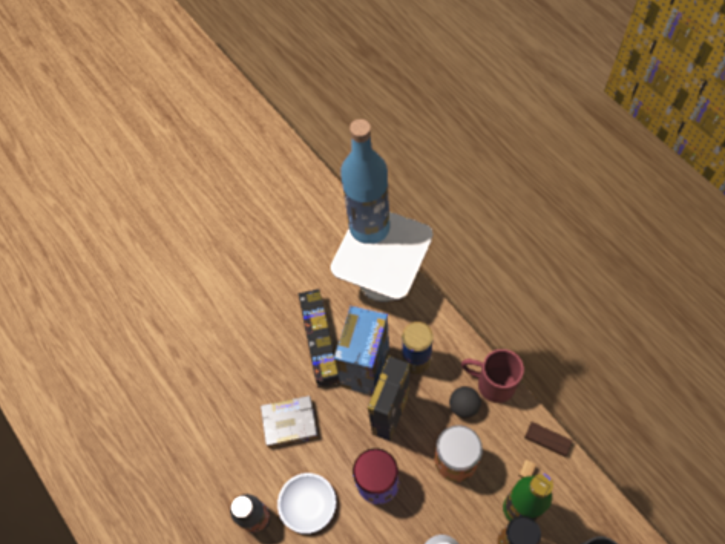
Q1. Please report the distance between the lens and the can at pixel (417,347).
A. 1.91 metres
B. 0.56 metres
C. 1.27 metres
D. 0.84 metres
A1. C.

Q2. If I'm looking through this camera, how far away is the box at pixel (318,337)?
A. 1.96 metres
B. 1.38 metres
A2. B.

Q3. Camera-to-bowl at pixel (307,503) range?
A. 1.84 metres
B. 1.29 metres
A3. B.

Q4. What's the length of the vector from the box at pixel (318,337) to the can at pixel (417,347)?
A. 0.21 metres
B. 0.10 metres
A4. A.

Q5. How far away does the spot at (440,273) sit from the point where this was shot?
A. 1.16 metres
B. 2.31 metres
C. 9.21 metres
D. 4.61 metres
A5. B.

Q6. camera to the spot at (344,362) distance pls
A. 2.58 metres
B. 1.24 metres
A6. B.

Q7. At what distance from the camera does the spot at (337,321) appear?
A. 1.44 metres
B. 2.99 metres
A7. A.

